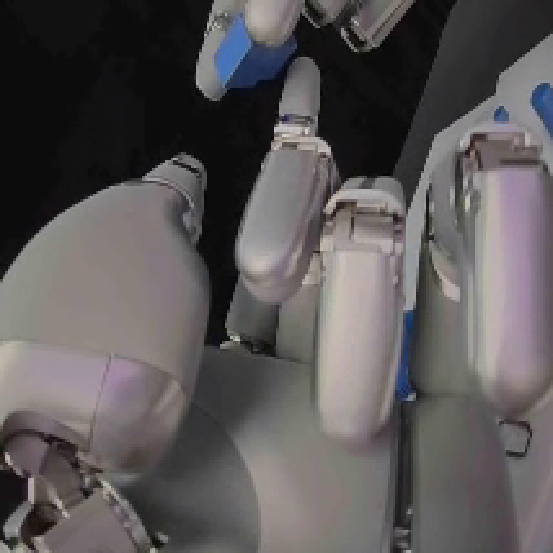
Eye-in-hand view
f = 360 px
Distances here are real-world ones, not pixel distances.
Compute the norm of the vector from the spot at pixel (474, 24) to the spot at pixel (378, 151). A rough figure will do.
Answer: 42 cm.
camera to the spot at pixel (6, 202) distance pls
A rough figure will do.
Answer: 53 cm.
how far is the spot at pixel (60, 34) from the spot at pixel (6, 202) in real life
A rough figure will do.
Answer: 31 cm.
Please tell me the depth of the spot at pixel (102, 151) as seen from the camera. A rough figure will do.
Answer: 60 cm.
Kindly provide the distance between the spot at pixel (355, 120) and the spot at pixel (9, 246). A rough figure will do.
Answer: 79 cm.
